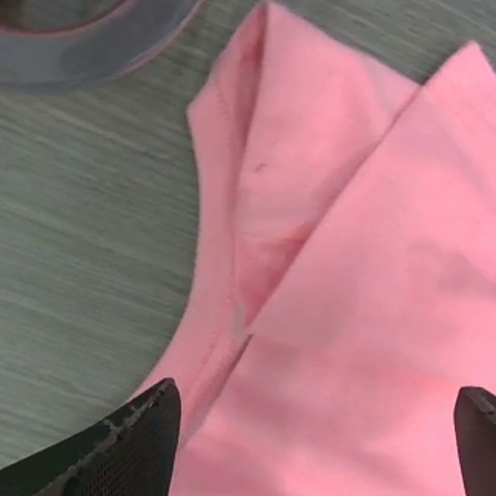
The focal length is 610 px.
The forward offset of the cloth at (407, 244) from the gripper's fingertips along the gripper's axis is 3.0 in.
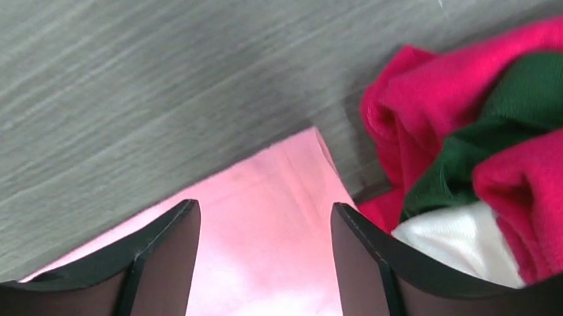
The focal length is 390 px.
The forward offset of the cloth at (539, 95) from the gripper's fingertips along the gripper's axis is 0.5 in.
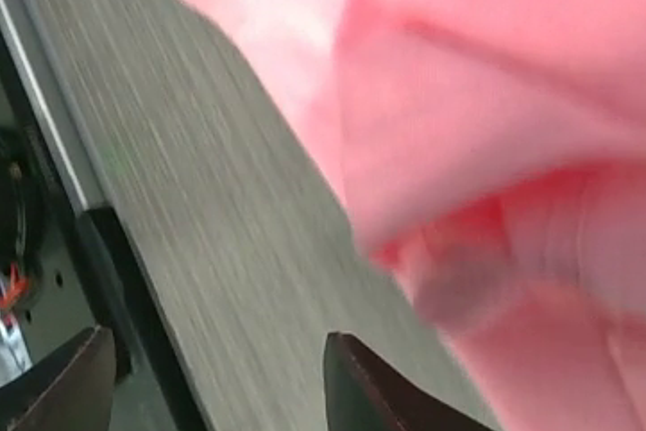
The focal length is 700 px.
The forward offset of the pink shirt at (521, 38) from the gripper's fingertips along the gripper's axis is 1.3 in.
